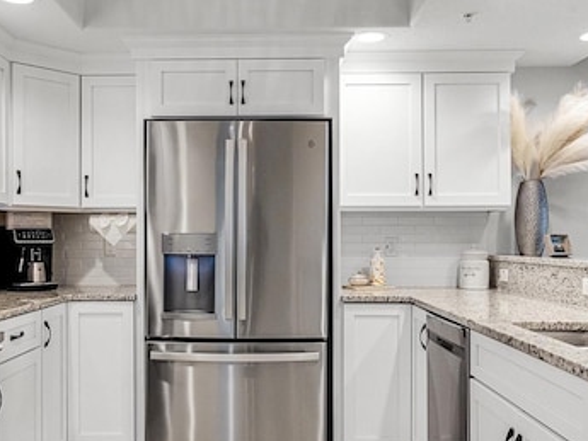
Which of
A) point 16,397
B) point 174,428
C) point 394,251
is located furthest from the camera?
point 394,251

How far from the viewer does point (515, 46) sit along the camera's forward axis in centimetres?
345

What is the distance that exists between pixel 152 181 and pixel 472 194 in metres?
1.76

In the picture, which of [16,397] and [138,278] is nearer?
[16,397]

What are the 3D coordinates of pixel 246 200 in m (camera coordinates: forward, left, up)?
(3.07, 0.24, 0.10)

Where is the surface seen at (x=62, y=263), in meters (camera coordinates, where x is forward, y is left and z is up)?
(3.72, 1.41, -0.26)

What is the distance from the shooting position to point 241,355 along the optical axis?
9.99 feet

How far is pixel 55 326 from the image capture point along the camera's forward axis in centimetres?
299

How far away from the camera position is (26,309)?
2620mm

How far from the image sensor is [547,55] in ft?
11.9

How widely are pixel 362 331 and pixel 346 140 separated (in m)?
1.06

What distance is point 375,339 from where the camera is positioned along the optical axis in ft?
10.4

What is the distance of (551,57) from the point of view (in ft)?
12.1

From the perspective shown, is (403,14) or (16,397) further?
(403,14)

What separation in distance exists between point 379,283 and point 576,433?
2192mm

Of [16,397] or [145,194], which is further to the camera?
[145,194]

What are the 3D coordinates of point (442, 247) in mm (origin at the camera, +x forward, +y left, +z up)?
(3813, -890, -167)

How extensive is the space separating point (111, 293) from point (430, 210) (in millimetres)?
1810

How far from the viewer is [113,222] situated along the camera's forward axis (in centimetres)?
372

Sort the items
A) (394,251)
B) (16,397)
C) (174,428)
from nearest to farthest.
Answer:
1. (16,397)
2. (174,428)
3. (394,251)

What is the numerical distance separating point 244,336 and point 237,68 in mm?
1348

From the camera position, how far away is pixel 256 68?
3.19 metres

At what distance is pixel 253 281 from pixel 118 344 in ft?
2.58
